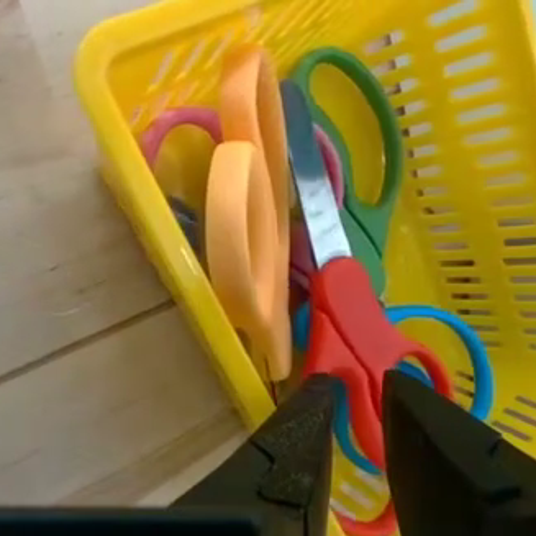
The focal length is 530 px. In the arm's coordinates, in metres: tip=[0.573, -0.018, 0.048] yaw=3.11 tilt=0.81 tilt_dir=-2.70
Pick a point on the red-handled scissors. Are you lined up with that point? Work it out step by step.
Red-handled scissors: at (343, 328)
Going straight down, the gripper lands at: (206, 365)
Offset right in the image ~ 0.013 m
Offset up in the image ~ 0.012 m
Image right, in the arm's axes = (cos(yaw), sin(yaw)) = (cos(3.11), sin(3.11)) = (-1.000, 0.032)
Image up, in the arm's axes = (-sin(yaw), cos(yaw)) = (-0.032, -1.000)
Move = offset right * image right + offset up * image up = 0.013 * (-1.000, 0.032) + 0.012 * (-0.032, -1.000) = (-0.013, -0.012) m
New position = tip + move = (0.573, -0.018) + (-0.013, -0.012) = (0.560, -0.030) m
Length of the move = sqrt((-0.013)**2 + (-0.012)**2) = 0.018 m
Lined up (within 0.02 m)? 0.018 < 0.02, so yes
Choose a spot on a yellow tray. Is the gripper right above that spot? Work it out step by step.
Yellow tray: at (499, 213)
Going straight down, the gripper lands at: (206, 365)
Offset right in the image ~ 0.085 m
Offset up in the image ~ 0.047 m
Image right, in the arm's axes = (cos(yaw), sin(yaw)) = (cos(3.11), sin(3.11)) = (-1.000, 0.032)
Image up, in the arm's axes = (-sin(yaw), cos(yaw)) = (-0.032, -1.000)
Move = offset right * image right + offset up * image up = 0.085 * (-1.000, 0.032) + 0.047 * (-0.032, -1.000) = (-0.087, -0.044) m
New position = tip + move = (0.573, -0.018) + (-0.087, -0.044) = (0.486, -0.062) m
Length of the move = sqrt((-0.087)**2 + (-0.044)**2) = 0.097 m
Lined up (within 0.02 m)? 0.097 >= 0.02, so no
